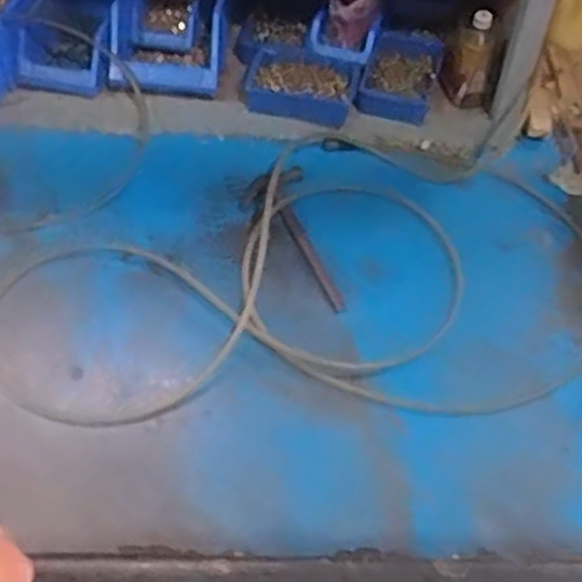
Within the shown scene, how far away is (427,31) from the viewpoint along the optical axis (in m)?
1.562

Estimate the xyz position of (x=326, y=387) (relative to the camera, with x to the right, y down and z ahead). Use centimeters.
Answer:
(5.3, 14.3, 118.0)

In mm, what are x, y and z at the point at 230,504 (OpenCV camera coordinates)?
(-85, 300, 1114)

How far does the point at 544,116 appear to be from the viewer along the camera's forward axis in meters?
1.590

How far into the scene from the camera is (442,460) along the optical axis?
3.707 feet

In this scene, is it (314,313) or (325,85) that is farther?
(325,85)

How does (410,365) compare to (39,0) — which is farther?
(39,0)

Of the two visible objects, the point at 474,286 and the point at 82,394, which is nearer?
the point at 82,394

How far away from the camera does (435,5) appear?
147.9 centimetres

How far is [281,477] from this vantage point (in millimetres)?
1132

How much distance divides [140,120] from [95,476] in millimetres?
672

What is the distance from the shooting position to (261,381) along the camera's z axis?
1181 mm

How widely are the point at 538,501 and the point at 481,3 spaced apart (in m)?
0.836

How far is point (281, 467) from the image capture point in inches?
44.82

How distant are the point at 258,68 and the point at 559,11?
21.16 inches

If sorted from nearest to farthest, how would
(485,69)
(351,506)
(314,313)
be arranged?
(351,506), (314,313), (485,69)

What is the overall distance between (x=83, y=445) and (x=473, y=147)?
894 mm

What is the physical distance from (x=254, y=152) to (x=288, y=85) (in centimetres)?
13.7

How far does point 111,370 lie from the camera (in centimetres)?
119.7

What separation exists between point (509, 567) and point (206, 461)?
50.3cm

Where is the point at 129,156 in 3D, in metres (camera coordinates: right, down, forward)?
(-0.294, -0.245, 1.457)

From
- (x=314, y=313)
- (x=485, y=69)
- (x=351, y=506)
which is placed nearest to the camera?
(x=351, y=506)

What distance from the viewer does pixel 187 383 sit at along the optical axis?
1179 mm
